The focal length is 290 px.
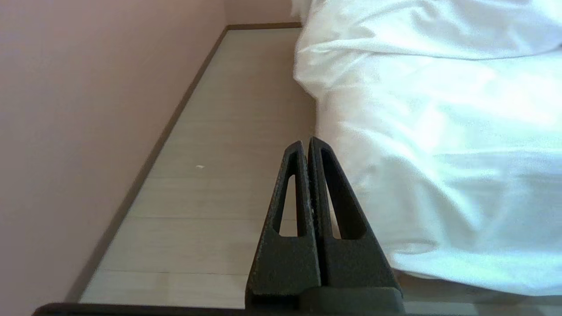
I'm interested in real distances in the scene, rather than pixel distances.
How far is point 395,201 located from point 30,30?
0.887 metres

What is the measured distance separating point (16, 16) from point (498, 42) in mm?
1006

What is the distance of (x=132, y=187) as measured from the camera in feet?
3.515

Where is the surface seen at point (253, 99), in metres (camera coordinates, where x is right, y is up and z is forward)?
(-0.147, 0.311, 1.548)

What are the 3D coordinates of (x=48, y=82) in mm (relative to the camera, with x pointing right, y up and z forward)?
(-588, 192, 729)

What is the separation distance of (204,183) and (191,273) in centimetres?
35.9

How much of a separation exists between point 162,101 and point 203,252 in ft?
2.439

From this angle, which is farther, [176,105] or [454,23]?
[176,105]

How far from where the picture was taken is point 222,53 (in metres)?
2.003

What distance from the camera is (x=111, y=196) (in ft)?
3.134

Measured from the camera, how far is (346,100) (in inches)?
19.34

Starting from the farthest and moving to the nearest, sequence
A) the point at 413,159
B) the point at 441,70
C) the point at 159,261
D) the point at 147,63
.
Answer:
1. the point at 147,63
2. the point at 159,261
3. the point at 441,70
4. the point at 413,159

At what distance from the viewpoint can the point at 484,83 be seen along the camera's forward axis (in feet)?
1.511

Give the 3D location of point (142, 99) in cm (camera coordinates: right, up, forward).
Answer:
(-55.0, 23.2, 114.6)

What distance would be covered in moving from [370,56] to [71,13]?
82.3 centimetres

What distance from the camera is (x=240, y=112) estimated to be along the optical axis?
146.1 centimetres

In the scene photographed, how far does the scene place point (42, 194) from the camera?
2.315ft

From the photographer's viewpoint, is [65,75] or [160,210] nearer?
[65,75]

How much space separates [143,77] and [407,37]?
3.266 feet

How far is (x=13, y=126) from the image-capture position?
639mm

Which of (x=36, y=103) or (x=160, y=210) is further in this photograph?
(x=160, y=210)

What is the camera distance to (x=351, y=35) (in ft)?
1.910

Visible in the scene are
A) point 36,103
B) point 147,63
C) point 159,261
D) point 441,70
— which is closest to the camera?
point 441,70
